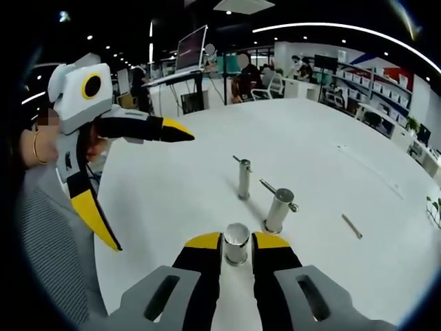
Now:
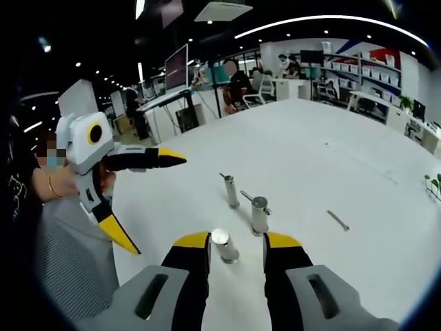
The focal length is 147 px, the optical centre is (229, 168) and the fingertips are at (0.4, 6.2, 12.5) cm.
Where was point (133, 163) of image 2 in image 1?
[130, 131]
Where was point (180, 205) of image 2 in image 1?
[179, 188]
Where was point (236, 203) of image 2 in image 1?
[246, 193]
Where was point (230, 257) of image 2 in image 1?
[238, 259]
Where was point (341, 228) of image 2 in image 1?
[355, 235]
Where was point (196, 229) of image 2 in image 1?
[195, 221]
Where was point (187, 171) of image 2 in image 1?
[190, 151]
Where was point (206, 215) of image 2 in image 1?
[207, 205]
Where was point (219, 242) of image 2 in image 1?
[235, 243]
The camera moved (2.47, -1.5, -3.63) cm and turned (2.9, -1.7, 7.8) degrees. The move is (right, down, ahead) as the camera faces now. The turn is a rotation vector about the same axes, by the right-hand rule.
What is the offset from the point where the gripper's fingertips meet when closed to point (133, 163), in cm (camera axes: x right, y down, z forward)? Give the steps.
Match in image 1: (130, 131)
Lens distortion: too large to triangulate
Depth ≈ 19.1 cm
Right of the camera ≈ -14.9 cm
Down from the camera ≈ -0.9 cm
Offset = (right, down, depth) - fingertips = (-14.9, -0.9, 19.1) - (0.4, 6.2, 12.5) = (-15.3, -7.1, 6.6) cm
Between the fingers? no
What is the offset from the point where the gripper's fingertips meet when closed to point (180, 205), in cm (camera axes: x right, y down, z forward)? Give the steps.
Match in image 1: (179, 188)
Lens distortion: small
Corrected for the turn = (179, 188) rotated by (-2.9, 1.7, -7.8) degrees = (187, 202)
Shift in x = 187 - 180 = 7 px, too small to triangulate
Depth ≈ 26.7 cm
Right of the camera ≈ -9.5 cm
Down from the camera ≈ 7.1 cm
Offset = (right, down, depth) - fingertips = (-9.5, 7.1, 26.7) - (0.4, 6.2, 12.5) = (-9.9, 0.9, 14.2) cm
Between the fingers? no
